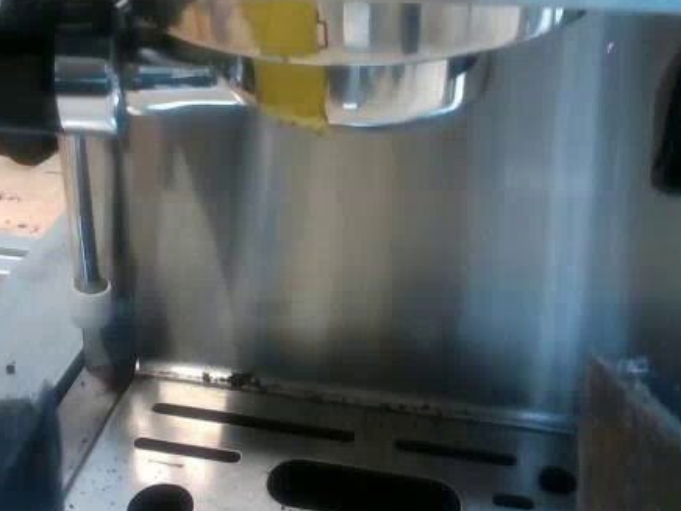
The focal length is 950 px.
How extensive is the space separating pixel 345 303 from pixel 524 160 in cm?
7.2

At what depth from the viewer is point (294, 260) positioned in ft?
0.97

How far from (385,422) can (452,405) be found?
0.90 inches

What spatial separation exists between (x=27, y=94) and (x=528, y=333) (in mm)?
163

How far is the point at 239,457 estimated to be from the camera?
0.950 feet

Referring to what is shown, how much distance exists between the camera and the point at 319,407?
30.8 cm

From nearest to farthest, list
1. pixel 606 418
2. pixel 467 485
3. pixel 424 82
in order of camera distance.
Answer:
pixel 606 418
pixel 424 82
pixel 467 485

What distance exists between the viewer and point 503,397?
1.003ft

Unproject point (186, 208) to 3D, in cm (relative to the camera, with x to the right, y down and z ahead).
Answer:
(-4.8, -1.5, 29.3)

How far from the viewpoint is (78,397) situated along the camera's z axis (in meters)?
0.32

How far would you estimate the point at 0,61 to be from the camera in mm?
210

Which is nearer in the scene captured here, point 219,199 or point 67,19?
point 67,19

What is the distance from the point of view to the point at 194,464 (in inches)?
11.26

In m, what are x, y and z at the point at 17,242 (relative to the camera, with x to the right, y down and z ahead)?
(-0.150, -0.006, 0.441)

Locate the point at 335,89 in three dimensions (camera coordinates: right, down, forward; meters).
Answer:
(-0.001, -0.034, 0.195)

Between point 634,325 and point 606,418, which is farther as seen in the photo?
point 634,325

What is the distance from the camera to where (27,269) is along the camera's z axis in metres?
0.39

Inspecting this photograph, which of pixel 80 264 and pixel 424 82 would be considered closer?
pixel 424 82

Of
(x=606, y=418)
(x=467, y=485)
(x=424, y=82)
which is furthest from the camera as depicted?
(x=467, y=485)

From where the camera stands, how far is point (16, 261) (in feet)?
1.40

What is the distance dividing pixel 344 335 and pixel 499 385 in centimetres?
5.1

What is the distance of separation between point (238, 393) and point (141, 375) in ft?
0.11

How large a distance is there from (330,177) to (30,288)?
0.16 meters
